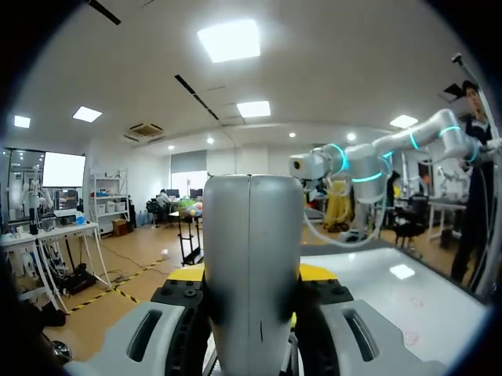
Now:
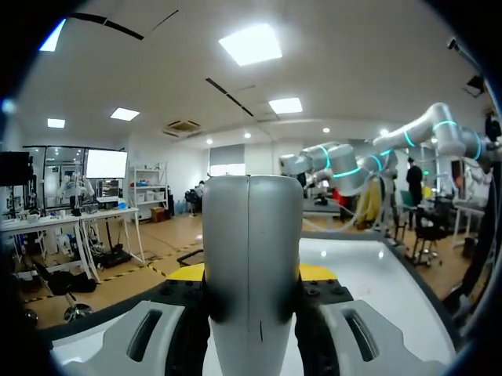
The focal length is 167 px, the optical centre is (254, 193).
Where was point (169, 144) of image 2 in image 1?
[129, 150]
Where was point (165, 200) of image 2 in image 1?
[126, 211]
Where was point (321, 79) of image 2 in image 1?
[295, 82]
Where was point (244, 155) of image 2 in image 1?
[206, 162]
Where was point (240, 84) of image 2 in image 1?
[210, 83]
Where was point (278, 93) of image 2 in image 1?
[248, 95]
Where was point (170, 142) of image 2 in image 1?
[131, 148]
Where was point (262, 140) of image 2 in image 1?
[225, 146]
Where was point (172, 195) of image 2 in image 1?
[134, 205]
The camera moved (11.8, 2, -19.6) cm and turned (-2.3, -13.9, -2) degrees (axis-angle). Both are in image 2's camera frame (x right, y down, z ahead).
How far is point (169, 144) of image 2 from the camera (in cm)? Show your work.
In image 1: (129, 150)
Lens distortion: too large to triangulate
Depth: about 473.1 cm
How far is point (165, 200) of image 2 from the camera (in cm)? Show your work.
In image 1: (126, 211)
Lens distortion: too large to triangulate
Depth: about 445.3 cm
